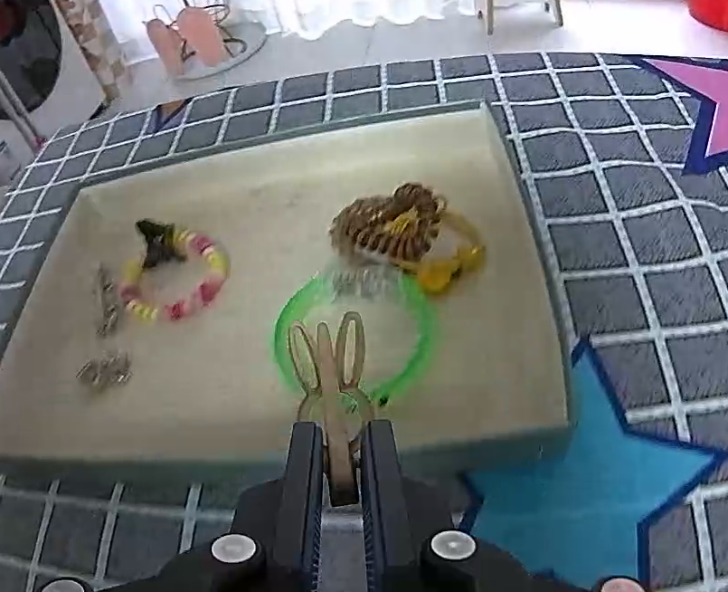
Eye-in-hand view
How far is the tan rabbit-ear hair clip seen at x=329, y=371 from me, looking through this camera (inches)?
5.6 inches
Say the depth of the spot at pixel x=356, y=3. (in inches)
67.3 inches
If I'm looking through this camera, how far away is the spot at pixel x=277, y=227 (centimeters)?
32.5 centimeters
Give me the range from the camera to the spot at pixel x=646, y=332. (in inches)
9.3 inches
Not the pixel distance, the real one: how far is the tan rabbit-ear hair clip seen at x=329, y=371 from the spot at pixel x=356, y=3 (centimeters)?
186.6 centimeters
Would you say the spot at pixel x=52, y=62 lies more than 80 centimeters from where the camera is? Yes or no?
yes
